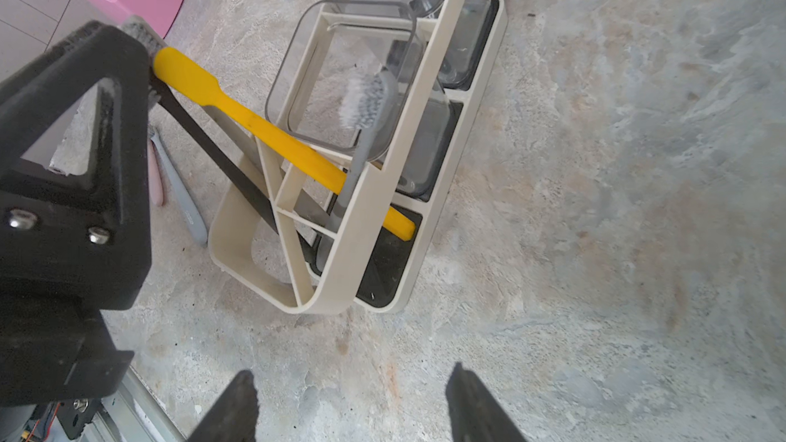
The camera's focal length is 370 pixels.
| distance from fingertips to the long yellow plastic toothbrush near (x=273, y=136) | 0.109 metres |
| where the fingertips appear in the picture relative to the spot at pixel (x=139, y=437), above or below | above |
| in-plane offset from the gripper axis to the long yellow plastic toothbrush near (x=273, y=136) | 0.038 metres left; 0.025 metres up |
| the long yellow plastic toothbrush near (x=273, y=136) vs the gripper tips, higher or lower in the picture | higher |
